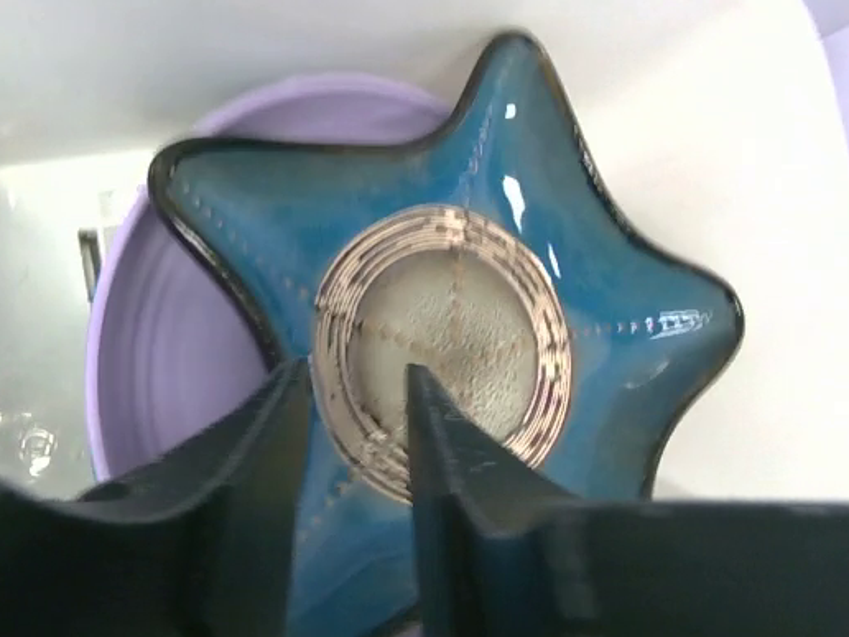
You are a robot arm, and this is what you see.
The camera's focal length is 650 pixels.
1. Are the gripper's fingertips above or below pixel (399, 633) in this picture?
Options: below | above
above
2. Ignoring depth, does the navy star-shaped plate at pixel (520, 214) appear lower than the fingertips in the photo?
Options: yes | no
no
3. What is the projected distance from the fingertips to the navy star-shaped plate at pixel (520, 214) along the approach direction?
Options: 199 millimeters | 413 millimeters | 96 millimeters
96 millimeters
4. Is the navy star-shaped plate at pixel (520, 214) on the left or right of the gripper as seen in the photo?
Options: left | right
right
